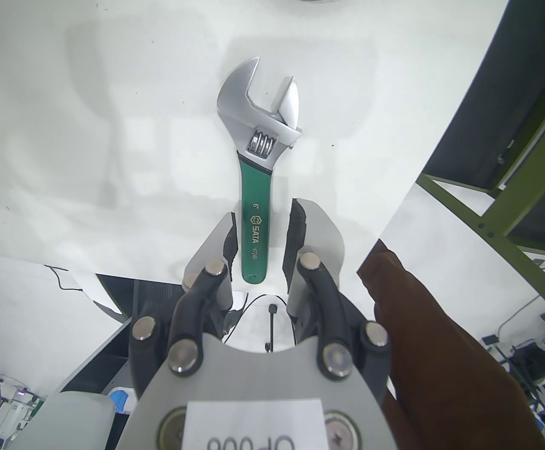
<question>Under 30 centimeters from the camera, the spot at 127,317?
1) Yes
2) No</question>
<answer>2) No</answer>
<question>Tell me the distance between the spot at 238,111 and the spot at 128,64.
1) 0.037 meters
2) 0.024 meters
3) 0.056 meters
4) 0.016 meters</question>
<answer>3) 0.056 meters</answer>
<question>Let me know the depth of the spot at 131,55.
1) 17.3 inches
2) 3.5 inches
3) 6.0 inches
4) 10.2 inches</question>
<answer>2) 3.5 inches</answer>
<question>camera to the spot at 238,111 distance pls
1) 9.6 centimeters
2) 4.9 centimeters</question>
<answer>1) 9.6 centimeters</answer>
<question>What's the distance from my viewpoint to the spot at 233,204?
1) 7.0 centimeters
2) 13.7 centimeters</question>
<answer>2) 13.7 centimeters</answer>
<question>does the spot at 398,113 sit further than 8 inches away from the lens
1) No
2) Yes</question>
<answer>1) No</answer>
